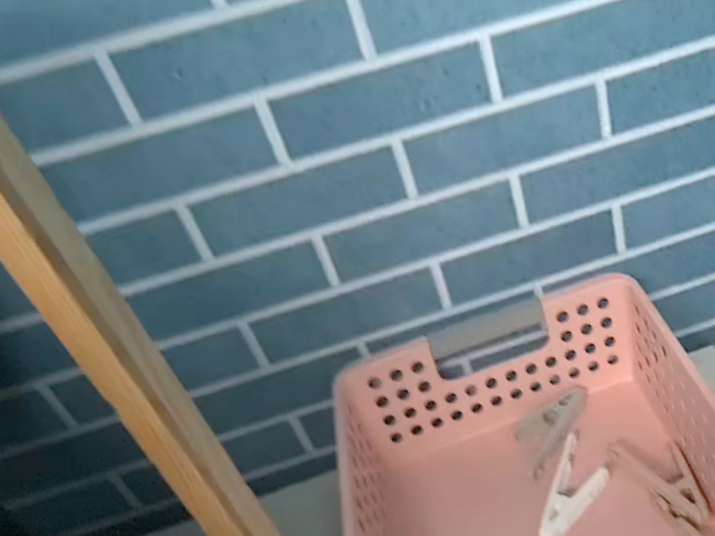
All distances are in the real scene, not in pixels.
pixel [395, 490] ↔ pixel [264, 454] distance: 4 inches
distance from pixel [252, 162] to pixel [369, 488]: 8 inches
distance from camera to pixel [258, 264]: 19 inches
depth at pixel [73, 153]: 18 inches
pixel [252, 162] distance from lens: 18 inches
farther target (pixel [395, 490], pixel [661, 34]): Pixel [395, 490]
